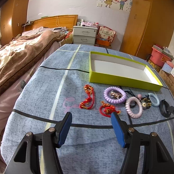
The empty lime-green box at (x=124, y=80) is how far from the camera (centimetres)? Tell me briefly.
It's 20.2 centimeters away.
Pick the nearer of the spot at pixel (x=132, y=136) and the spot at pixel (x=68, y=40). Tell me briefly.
Going with the spot at pixel (x=132, y=136).
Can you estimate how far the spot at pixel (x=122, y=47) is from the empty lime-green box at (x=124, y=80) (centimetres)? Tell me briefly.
About 166.4 centimeters apart.
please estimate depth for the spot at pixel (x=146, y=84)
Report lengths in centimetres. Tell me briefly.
Approximately 20.6 centimeters.
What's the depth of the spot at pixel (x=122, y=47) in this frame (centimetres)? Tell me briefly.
149.4 centimeters.
